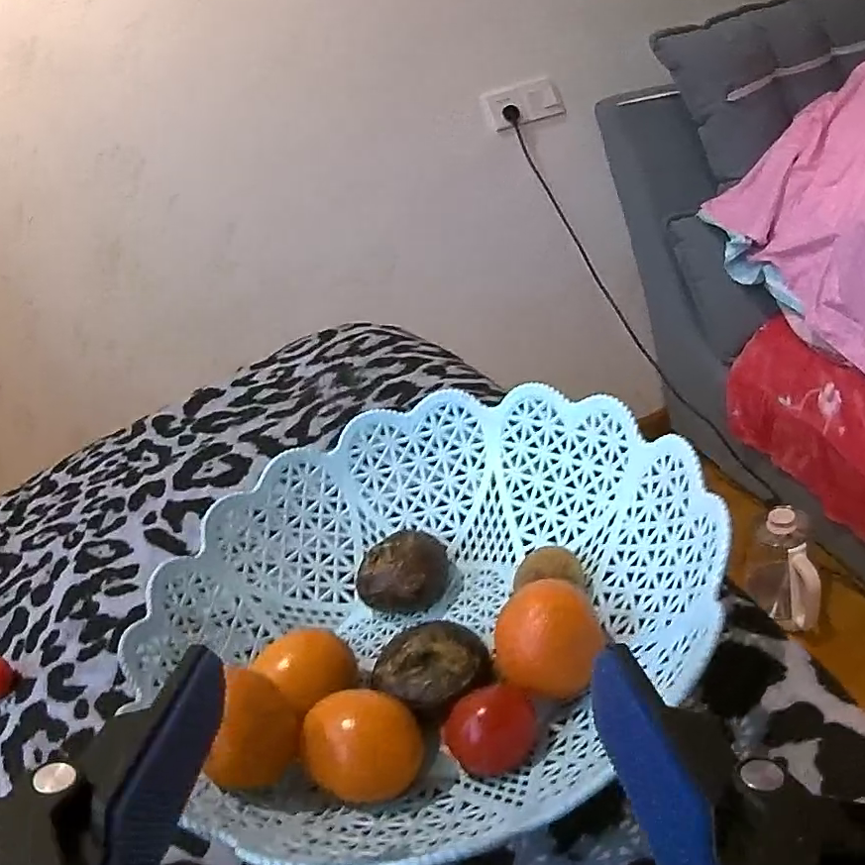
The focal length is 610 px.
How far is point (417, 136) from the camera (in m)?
1.103
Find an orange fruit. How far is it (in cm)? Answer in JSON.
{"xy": [362, 745], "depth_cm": 16.7}
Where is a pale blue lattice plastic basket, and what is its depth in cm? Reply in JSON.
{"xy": [538, 468], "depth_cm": 25.8}
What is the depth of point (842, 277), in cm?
75.4
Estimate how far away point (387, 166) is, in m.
1.123
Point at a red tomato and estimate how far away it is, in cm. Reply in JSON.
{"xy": [488, 731], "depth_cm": 16.9}
